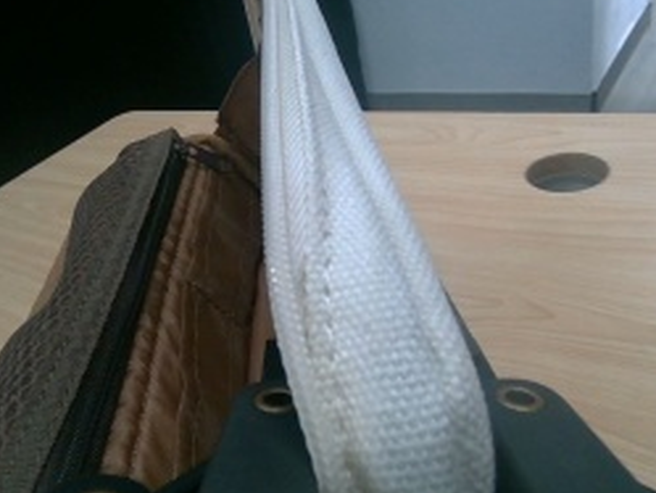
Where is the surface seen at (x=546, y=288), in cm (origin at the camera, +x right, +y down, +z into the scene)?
(10.9, 2.1, 28.7)

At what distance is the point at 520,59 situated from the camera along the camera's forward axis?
1.72 metres

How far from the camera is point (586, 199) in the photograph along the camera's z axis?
341 millimetres

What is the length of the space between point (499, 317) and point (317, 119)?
216mm

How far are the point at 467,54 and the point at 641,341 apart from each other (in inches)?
66.59

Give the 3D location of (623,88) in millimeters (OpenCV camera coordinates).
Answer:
(891, -477, 1768)

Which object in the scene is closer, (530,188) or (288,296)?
(288,296)

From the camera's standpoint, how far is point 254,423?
70 millimetres

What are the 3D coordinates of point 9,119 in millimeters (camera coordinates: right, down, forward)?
(-452, -179, 807)

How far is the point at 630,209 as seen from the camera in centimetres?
32.1

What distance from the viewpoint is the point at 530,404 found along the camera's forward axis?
0.246ft

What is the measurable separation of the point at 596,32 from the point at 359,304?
182.1 cm

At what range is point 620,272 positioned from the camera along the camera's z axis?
284 mm

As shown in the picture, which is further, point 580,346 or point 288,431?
point 580,346

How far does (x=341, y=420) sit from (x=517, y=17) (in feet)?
5.95

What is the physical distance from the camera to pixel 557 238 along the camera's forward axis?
317 mm

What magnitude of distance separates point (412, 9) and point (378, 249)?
188.2 centimetres

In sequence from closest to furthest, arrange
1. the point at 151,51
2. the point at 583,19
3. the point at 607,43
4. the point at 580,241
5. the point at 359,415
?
1. the point at 359,415
2. the point at 580,241
3. the point at 151,51
4. the point at 583,19
5. the point at 607,43

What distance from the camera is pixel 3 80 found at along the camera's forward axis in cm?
79.6

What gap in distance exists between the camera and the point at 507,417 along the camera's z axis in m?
0.07

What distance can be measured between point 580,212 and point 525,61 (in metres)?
1.55

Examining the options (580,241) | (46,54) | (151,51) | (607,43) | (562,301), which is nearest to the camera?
(562,301)

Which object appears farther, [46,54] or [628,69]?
[628,69]
